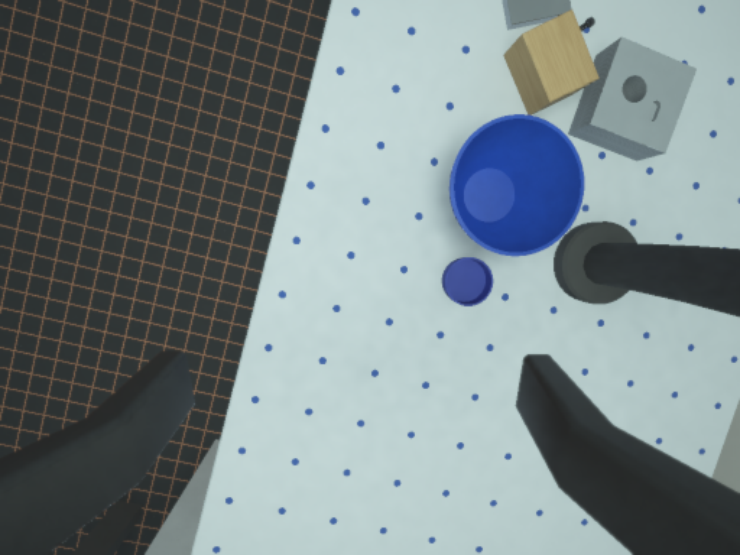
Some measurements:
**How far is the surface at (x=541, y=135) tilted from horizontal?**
72 deg

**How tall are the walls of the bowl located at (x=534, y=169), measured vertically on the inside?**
0.066 meters

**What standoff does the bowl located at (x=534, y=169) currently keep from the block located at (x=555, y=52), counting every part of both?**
0.035 meters

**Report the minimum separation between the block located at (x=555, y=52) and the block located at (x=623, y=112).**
0.010 meters

